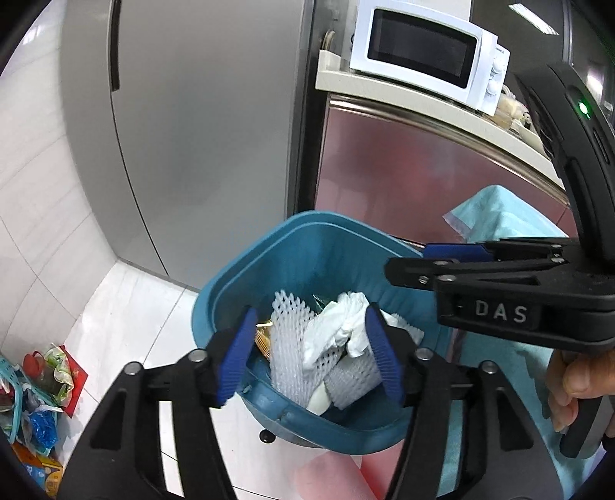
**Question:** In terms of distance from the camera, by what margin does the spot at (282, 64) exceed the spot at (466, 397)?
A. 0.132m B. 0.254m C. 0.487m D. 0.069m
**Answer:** B

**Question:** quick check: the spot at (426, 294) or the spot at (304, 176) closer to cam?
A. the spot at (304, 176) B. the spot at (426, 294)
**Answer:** B

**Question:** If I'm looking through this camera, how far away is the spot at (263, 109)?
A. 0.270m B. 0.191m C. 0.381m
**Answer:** C

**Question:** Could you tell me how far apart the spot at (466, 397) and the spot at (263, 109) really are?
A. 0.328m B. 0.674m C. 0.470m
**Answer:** C

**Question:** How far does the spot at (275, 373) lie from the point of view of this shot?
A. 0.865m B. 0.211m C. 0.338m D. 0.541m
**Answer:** B

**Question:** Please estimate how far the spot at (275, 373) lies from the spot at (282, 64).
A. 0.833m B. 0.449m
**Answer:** B

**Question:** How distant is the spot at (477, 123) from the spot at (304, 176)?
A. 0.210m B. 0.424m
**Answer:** B

